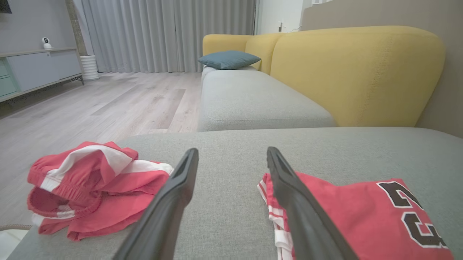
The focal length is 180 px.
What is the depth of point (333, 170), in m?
0.329
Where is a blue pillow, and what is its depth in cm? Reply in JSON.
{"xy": [230, 60], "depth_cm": 165.8}
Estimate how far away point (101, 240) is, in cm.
21.9
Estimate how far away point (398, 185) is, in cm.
24.5
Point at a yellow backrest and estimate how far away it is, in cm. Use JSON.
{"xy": [365, 69], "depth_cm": 62.7}
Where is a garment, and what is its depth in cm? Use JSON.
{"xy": [98, 185], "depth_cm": 22.9}
